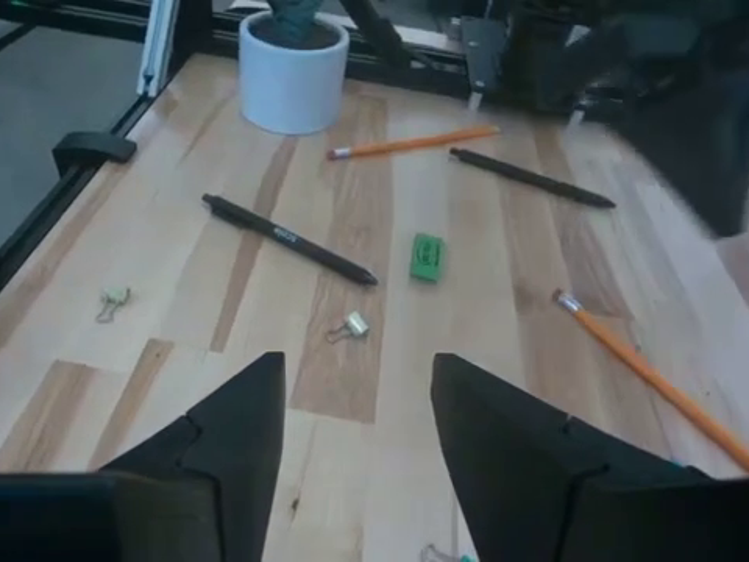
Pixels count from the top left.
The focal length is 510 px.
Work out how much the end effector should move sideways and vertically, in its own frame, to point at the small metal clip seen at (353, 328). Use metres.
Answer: right: 0.014 m, then down: 0.079 m
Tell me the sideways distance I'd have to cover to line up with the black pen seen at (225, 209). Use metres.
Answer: left: 0.074 m
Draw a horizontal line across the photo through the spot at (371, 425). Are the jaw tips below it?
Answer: nope
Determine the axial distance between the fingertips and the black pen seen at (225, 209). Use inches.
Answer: 10.5 in
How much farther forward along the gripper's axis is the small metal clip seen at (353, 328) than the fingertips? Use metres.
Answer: 0.185 m
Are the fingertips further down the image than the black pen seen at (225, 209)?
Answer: yep
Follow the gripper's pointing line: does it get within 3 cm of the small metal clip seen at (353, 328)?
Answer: nope
